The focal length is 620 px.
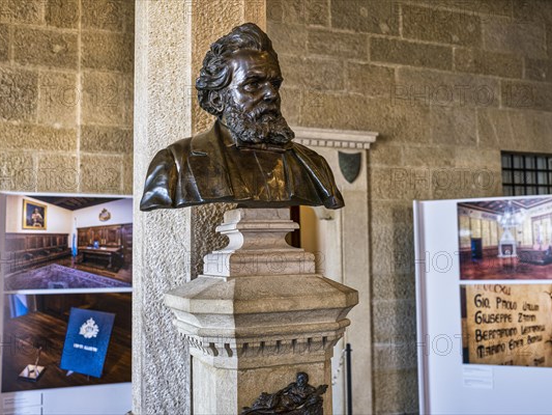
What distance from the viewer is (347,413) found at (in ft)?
12.8

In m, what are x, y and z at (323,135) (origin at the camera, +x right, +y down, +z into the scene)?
(0.30, -0.46, 3.90)

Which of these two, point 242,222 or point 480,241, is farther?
point 480,241

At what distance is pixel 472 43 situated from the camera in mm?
4496

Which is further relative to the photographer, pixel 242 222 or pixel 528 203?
pixel 528 203

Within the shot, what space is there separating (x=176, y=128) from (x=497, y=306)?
220 cm

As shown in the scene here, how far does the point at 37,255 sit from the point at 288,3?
2.17m

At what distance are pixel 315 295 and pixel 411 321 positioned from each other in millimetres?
2727

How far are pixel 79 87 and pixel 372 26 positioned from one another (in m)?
1.99

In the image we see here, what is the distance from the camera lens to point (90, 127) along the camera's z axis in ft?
11.2

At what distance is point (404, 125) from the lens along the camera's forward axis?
424 centimetres

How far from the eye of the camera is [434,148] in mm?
4313

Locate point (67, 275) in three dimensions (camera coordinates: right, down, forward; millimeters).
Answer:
(-1064, 347, 3172)

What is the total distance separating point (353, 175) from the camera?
404 centimetres

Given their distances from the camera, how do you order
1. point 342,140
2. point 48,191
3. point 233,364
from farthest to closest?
point 342,140 → point 48,191 → point 233,364

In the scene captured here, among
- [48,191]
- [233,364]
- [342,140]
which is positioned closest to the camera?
[233,364]

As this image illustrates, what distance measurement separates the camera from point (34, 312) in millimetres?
3062

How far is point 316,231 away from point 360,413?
52.6 inches

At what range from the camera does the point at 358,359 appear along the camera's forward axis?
3977mm

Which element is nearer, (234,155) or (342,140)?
(234,155)

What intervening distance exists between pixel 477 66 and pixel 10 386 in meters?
3.67

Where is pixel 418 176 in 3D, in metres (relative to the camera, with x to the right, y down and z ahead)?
(0.99, -0.21, 4.27)

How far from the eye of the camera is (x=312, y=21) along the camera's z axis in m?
4.00
